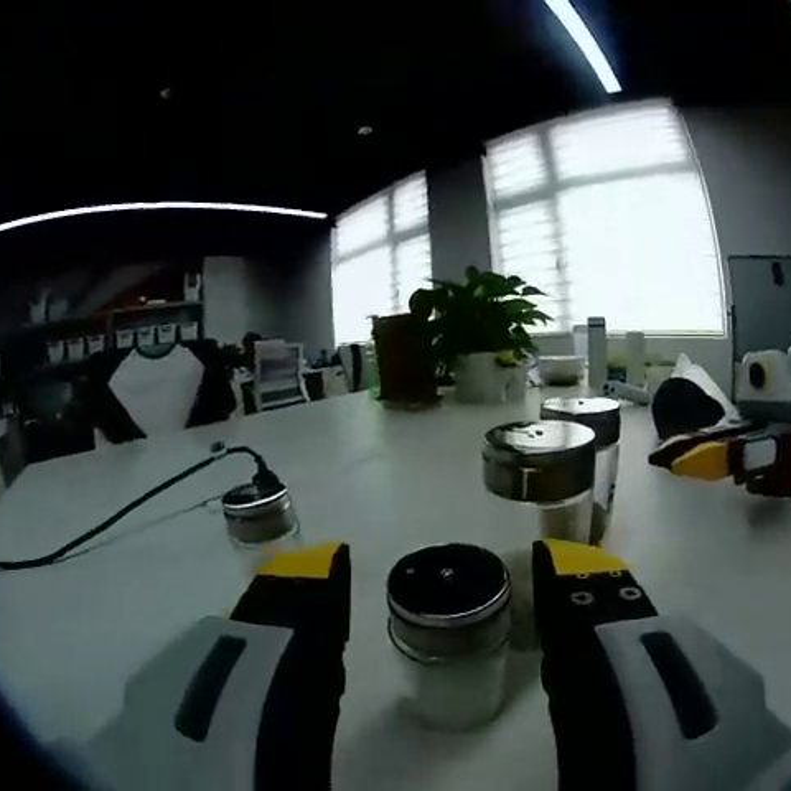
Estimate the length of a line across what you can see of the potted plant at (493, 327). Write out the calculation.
Real size ≈ 31.2 cm
Endpoints: (434, 355), (537, 307)
Size in the image = √((537 − 434)² + (355 − 307)²) = 114 px
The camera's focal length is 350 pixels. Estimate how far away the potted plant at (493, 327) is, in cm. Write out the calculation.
Distance from the camera = focal length × real size / size in the image = 350 × 31.2 / 114 = 95.8 cm
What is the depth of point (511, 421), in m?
0.704
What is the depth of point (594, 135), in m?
1.914
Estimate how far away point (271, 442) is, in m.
0.628
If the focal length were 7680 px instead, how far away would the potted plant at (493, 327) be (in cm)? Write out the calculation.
Distance from the camera = focal length × real size / size in the image = 7680 × 31.2 / 114 = 2101.9 cm
